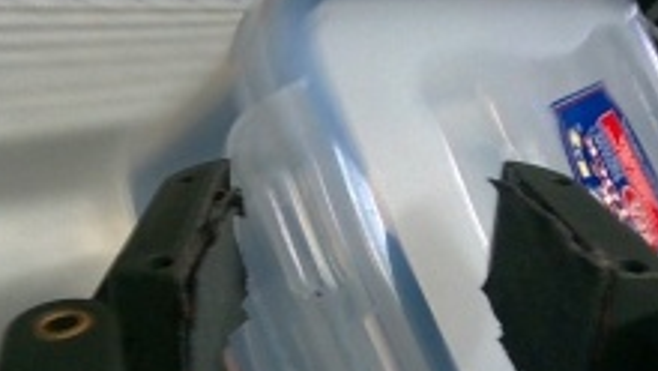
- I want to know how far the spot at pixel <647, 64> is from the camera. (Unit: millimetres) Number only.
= 243
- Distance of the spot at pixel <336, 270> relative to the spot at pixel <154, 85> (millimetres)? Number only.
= 139
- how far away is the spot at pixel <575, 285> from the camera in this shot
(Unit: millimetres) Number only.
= 77
